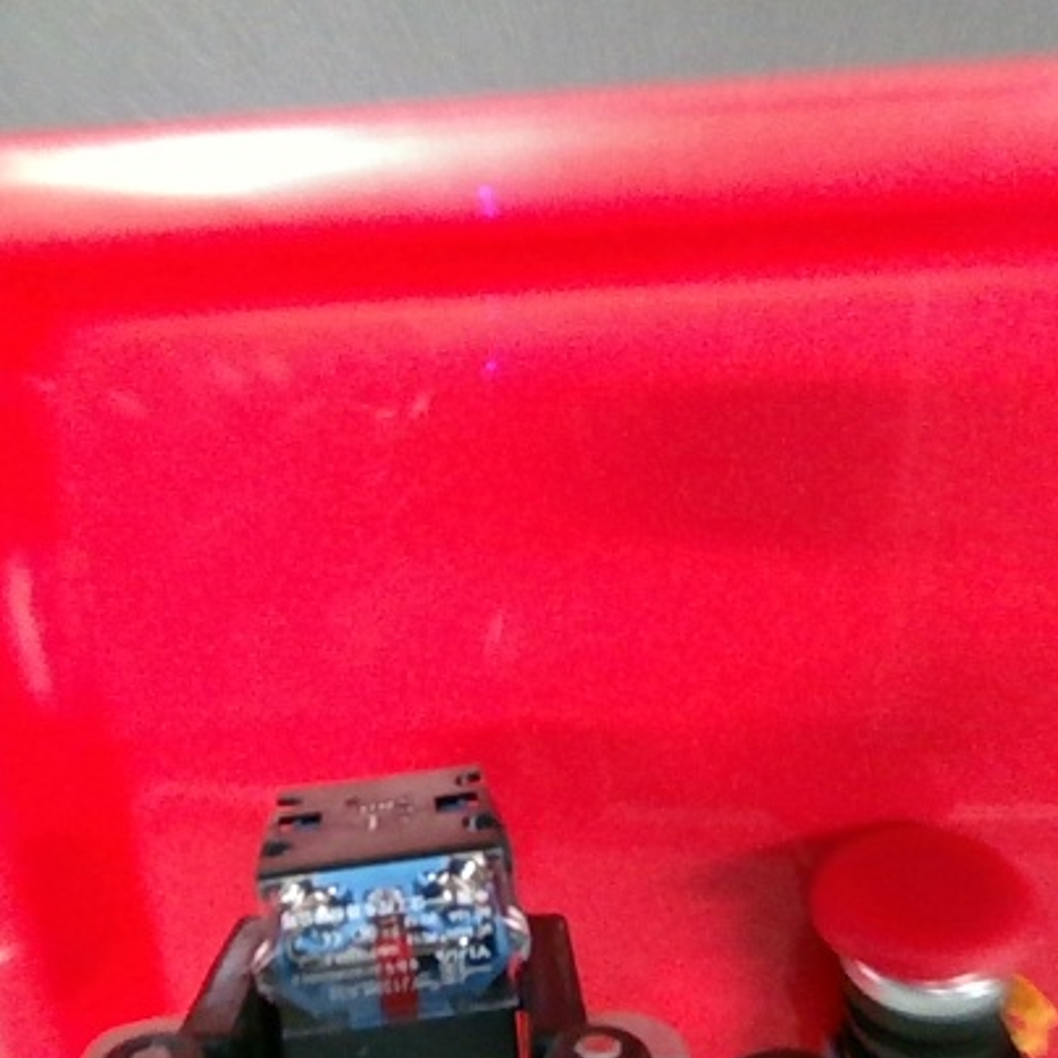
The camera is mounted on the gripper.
Does the red-capped button measure wider than 3 in across? (yes/no) No
Depth of the red-capped button from the viewer? Tell me briefly. 7.2 in from the camera.
